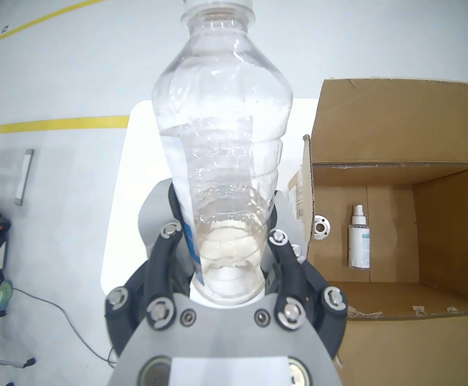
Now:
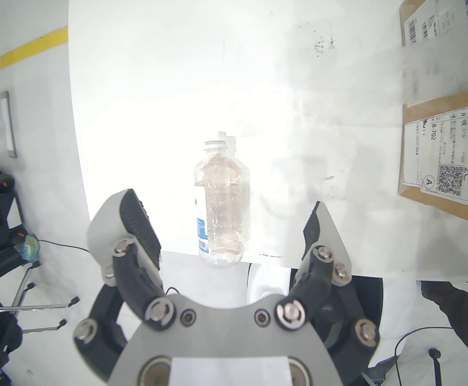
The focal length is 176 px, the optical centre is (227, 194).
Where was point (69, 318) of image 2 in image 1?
[17, 381]
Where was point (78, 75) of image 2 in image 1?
[122, 187]
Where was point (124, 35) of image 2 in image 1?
[156, 174]
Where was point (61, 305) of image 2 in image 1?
[14, 364]
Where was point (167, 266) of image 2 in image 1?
hidden
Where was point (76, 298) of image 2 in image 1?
[33, 359]
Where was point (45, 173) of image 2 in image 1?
[44, 225]
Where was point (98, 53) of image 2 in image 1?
[138, 179]
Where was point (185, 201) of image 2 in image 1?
hidden
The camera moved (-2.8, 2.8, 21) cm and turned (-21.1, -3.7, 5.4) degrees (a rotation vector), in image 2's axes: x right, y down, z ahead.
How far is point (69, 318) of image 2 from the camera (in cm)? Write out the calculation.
In image 1: (17, 381)
Lens distortion: too large to triangulate
Depth ~ 148.0 cm
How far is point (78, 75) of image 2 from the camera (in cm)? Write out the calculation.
In image 1: (122, 187)
Lens distortion: too large to triangulate
Depth ~ 28.0 cm
